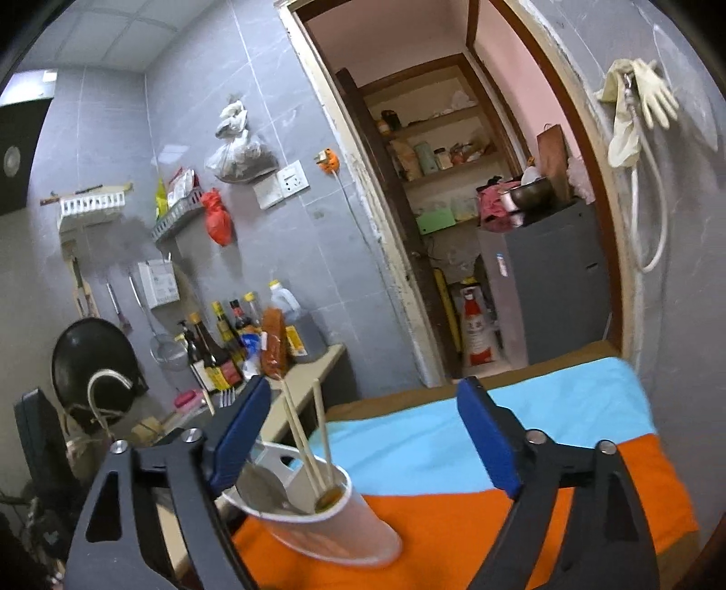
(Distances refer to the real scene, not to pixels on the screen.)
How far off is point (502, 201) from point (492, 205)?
0.614 feet

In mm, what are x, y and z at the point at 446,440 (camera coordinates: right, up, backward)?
(108, -172, -311)

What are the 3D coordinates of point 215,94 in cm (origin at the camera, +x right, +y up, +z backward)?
(-51.9, 74.8, -68.8)

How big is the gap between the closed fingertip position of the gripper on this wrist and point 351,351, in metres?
0.735

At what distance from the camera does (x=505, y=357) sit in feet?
5.159

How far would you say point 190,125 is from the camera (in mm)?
752

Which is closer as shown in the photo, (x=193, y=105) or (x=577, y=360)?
(x=577, y=360)

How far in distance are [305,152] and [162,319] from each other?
2.403 feet

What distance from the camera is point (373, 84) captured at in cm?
156.9

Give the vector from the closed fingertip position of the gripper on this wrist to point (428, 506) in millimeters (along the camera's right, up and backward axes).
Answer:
(72, -184, -109)

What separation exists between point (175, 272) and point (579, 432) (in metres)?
1.170

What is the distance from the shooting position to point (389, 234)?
72.8 cm

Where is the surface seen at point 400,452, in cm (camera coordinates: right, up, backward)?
(5.2, -19.2, -32.2)

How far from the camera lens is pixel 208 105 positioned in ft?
2.322

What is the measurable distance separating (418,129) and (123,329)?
207.3 centimetres

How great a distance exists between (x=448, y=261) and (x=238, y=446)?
75.80 inches

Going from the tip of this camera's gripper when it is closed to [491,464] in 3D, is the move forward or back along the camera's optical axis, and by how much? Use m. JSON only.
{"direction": "back", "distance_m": 0.058}

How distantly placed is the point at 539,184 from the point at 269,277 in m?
1.159

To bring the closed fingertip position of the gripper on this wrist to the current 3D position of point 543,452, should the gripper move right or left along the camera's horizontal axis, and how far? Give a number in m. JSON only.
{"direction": "right", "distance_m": 0.052}

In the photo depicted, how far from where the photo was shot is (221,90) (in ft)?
2.229

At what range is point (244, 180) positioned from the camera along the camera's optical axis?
0.711 m

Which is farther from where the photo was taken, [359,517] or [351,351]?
[351,351]

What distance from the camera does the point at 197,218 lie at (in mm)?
862

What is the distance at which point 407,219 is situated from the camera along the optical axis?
145.8 centimetres

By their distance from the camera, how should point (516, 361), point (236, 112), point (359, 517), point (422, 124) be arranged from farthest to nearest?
point (422, 124) > point (516, 361) > point (236, 112) > point (359, 517)

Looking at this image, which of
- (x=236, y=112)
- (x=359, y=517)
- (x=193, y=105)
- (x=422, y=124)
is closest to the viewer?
(x=359, y=517)

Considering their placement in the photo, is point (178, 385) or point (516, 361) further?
point (516, 361)
